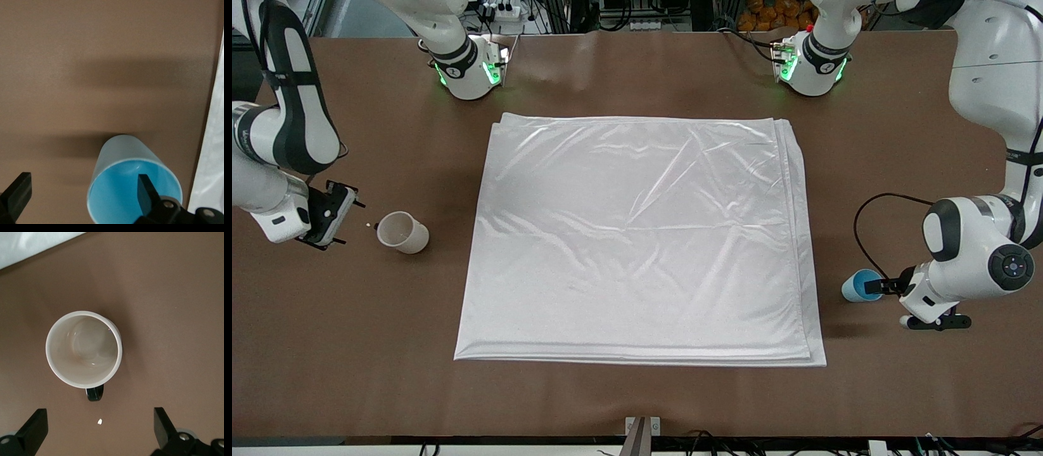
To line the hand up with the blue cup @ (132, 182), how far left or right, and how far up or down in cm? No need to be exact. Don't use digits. five centimetres right; two centimetres down
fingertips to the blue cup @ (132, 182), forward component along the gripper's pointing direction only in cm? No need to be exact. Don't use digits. five centimetres
